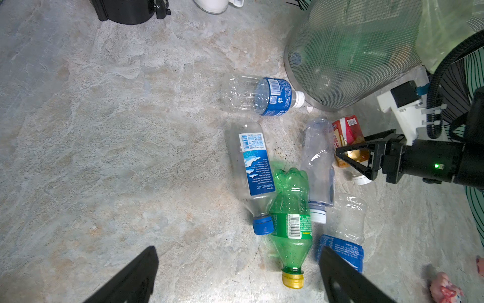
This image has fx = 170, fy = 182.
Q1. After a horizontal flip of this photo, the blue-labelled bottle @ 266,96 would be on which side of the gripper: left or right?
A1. left

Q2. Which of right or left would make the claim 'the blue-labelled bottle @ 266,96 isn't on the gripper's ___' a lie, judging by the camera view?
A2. right

